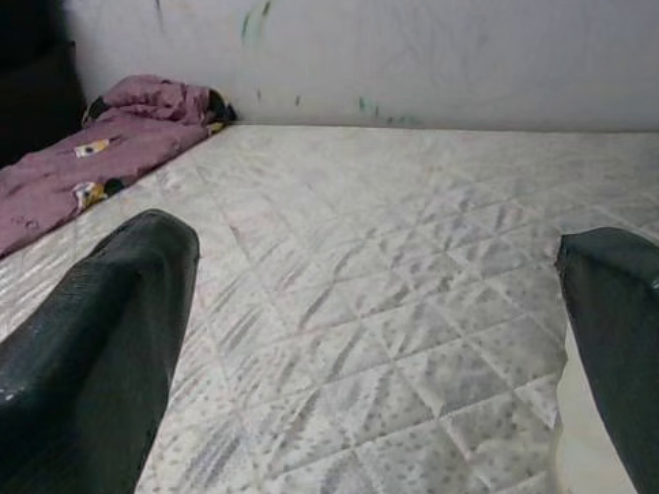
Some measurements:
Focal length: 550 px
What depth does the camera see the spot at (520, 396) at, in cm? 61.0
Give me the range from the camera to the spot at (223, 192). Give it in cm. 118.8
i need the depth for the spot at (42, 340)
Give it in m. 0.063
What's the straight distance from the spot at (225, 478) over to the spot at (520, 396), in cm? 32.4
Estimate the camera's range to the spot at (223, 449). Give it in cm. 60.1
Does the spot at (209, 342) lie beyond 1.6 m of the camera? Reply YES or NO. NO
